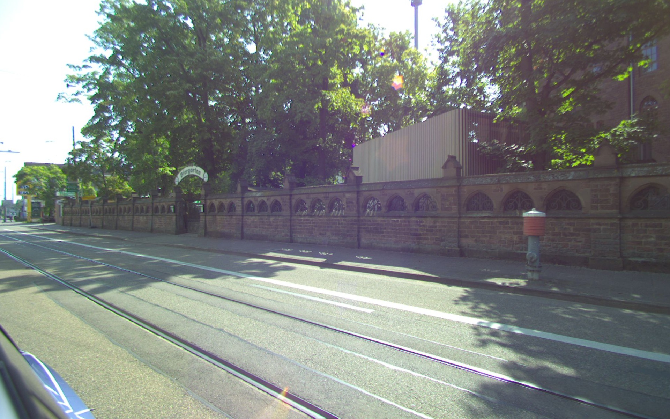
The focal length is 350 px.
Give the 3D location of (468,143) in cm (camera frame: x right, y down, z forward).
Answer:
(455, -206, 1143)

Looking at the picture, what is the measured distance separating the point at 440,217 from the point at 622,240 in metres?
4.07

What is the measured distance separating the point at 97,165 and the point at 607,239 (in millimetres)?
42518

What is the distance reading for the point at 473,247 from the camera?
9544mm

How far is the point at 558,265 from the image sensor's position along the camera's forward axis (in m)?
7.94

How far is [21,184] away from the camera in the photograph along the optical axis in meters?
60.4

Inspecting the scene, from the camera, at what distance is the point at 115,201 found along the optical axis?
106 feet

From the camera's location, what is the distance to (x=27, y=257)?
40.5ft

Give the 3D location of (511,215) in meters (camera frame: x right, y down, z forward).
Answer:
(4.65, 0.19, 8.92)

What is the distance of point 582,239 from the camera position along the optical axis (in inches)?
310

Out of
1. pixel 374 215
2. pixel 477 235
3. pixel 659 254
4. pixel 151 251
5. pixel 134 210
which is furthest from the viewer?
pixel 134 210

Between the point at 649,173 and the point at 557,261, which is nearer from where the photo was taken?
the point at 649,173

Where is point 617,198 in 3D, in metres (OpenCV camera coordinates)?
(6.21, -0.21, 7.50)

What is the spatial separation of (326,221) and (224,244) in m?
5.30

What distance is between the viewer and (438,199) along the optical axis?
12.0m

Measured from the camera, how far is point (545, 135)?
10.7m

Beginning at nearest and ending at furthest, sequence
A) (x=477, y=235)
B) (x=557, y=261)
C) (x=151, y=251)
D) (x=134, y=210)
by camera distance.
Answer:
(x=557, y=261) → (x=477, y=235) → (x=151, y=251) → (x=134, y=210)

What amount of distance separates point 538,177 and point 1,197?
95504 mm

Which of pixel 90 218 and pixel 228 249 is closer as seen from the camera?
pixel 228 249

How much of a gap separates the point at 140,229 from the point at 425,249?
22.1m

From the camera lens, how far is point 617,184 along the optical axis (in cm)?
751

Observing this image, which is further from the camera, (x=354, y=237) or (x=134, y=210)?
(x=134, y=210)

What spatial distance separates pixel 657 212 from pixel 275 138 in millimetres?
16220
